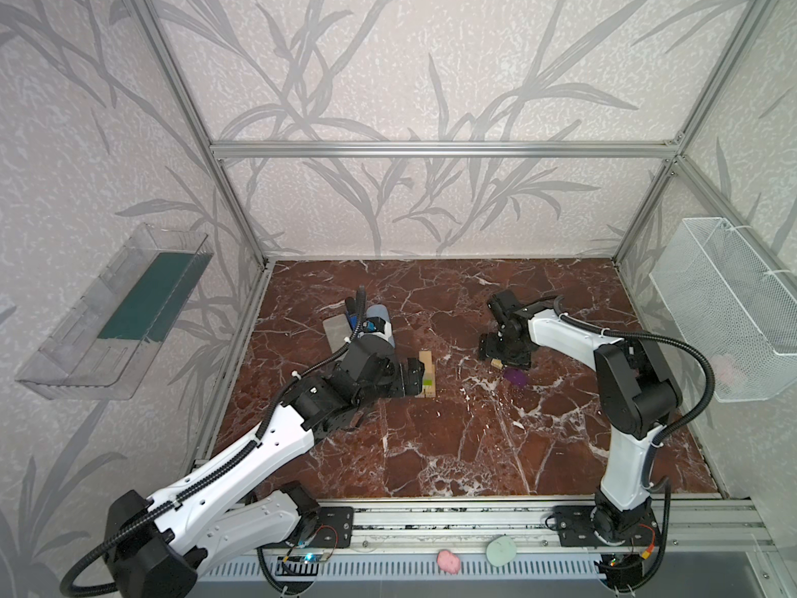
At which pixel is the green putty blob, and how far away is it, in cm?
(501, 550), 70.7 cm
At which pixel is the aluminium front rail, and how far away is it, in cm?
(414, 523), 77.0 cm
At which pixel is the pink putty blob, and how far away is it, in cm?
(449, 562), 69.4 cm
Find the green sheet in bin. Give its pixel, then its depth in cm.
(149, 309), 63.9 cm
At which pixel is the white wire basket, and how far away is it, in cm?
(734, 340), 80.3 cm
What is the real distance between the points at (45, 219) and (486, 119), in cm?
87.2
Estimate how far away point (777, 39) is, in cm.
72.6
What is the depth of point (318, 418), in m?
0.504
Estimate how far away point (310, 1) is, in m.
0.749
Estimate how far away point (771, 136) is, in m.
0.742
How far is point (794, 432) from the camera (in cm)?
69.7
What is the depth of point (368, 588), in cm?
69.5
